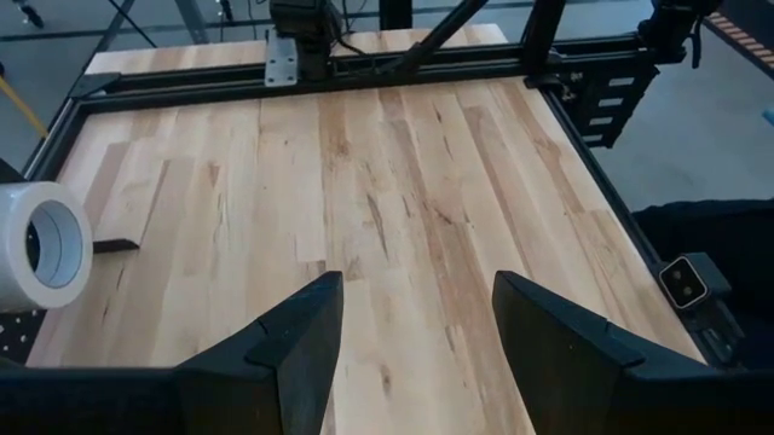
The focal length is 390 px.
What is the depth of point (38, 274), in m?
0.370
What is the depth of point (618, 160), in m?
1.653
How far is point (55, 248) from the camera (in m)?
0.387
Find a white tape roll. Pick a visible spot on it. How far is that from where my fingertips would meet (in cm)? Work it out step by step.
Where the fingertips would meet: at (426, 290), depth ~ 11.0 cm
White tape roll: at (39, 204), depth ~ 34.0 cm
Forward = object depth - fingertip depth = 34.0 - 11.0 = 23.0 cm
Right of the fingertips ~ -31.8 cm
Down from the fingertips ~ -3.4 cm
Straight-line distance = sqrt(forward**2 + right**2 + down**2) = sqrt(23.0**2 + (-31.8)**2 + (-3.4)**2) = 39.4 cm
